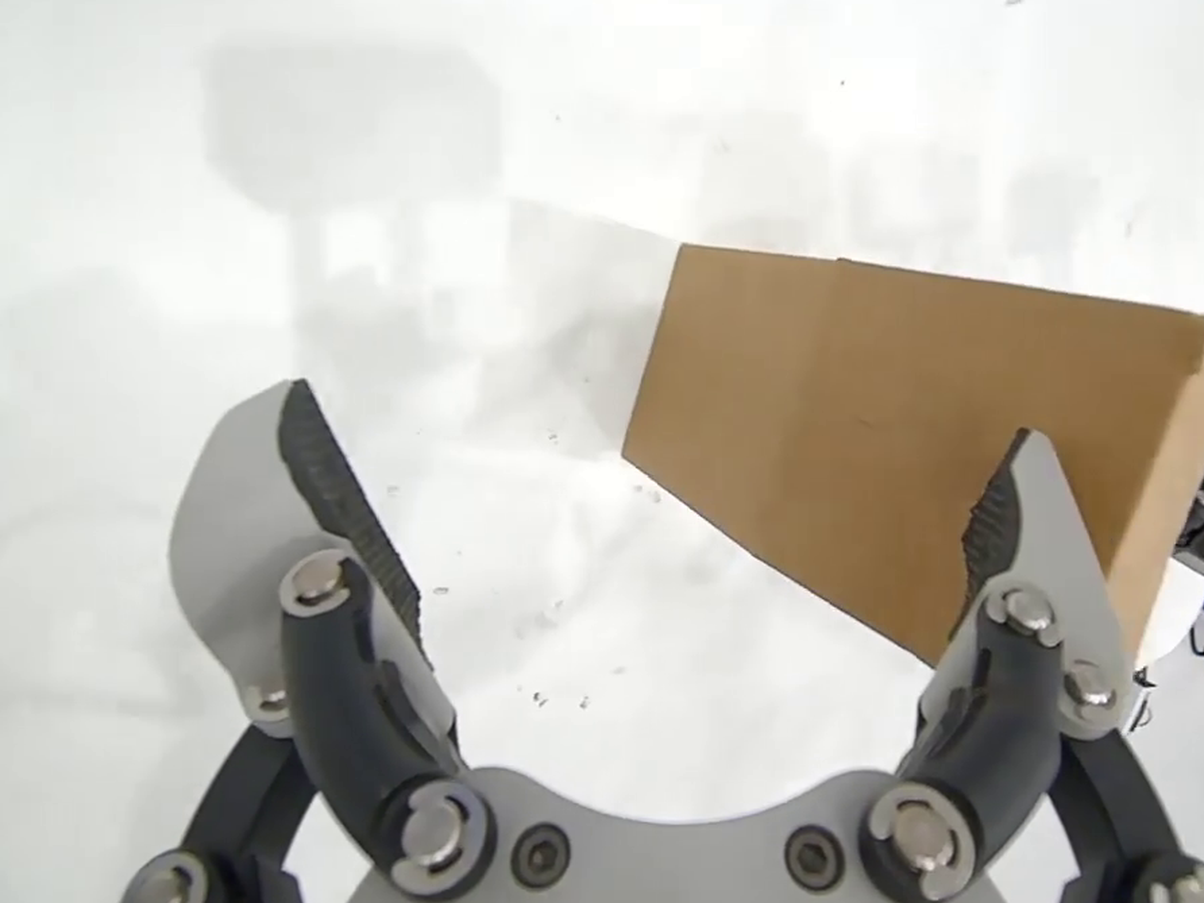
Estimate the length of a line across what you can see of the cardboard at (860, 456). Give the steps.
Actual size ≈ 15.7 cm
Endpoints: (631, 421), (1187, 506)
Apparent size = sqrt((1187 - 631)^2 + (506 - 421)^2) = 562 px
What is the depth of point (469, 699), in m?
0.230
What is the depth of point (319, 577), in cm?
7.6
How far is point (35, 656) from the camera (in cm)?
15.4
